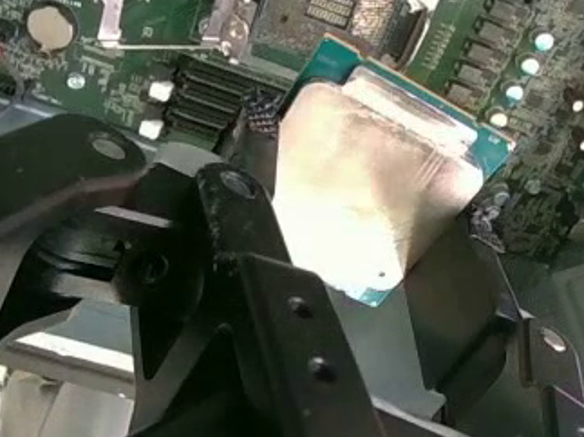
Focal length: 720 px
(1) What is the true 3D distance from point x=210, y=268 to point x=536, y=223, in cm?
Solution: About 30.8cm, straight-line.
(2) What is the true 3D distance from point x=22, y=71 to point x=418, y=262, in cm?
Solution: About 25.2cm, straight-line.
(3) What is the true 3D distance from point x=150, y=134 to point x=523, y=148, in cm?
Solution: About 17.8cm, straight-line.
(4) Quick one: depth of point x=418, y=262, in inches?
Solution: Around 6.0in.
